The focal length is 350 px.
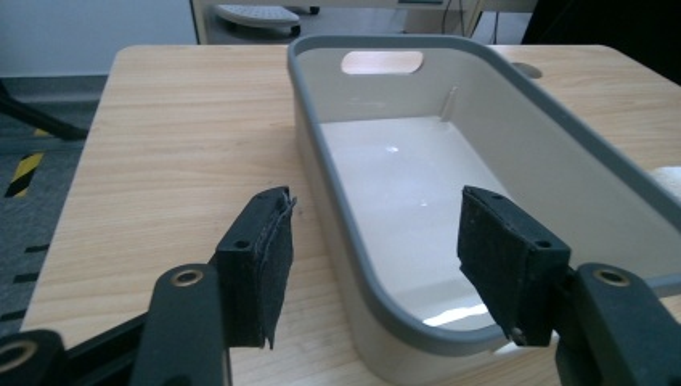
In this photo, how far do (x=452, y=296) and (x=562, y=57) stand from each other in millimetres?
530

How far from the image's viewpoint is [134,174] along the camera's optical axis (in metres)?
0.285

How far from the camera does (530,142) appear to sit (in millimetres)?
285

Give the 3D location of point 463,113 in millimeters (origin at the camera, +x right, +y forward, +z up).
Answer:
(127, 361, 83)

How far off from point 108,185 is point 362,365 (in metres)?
0.234

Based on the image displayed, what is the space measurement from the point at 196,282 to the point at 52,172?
1.335 m

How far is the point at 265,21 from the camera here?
68.13 inches

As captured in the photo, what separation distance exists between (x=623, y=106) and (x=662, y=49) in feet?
2.752

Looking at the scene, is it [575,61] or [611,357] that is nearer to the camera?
[611,357]

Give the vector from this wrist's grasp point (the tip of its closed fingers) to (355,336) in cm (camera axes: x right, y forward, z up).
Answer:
(-0.1, 8.8, -7.6)

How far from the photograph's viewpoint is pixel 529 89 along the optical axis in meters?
0.283

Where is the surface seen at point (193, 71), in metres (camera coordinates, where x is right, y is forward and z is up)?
(-0.171, 0.403, 0.141)

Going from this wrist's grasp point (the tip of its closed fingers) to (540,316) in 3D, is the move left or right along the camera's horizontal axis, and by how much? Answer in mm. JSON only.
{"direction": "right", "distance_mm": 33}

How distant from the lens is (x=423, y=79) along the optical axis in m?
0.350

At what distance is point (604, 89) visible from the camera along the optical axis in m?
0.501

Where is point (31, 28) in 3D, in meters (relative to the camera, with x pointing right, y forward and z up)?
(-0.960, 1.076, 0.512)

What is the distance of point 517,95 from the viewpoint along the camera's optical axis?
294 millimetres

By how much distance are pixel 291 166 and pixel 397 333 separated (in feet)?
0.665

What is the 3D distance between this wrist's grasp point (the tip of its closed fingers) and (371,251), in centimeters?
14.9

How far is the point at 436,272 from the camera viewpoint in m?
0.251

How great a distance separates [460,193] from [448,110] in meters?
0.108

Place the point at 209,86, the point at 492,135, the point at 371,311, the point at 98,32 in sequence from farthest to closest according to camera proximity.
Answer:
the point at 98,32 > the point at 209,86 > the point at 492,135 > the point at 371,311

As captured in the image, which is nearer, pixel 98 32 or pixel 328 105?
pixel 328 105

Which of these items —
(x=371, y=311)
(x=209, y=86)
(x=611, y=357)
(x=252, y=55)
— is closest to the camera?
(x=611, y=357)

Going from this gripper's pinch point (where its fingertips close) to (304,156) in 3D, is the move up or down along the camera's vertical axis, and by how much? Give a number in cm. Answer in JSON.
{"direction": "up", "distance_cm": 3.7}

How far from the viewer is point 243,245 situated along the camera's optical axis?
0.072 metres

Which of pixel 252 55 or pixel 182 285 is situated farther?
pixel 252 55
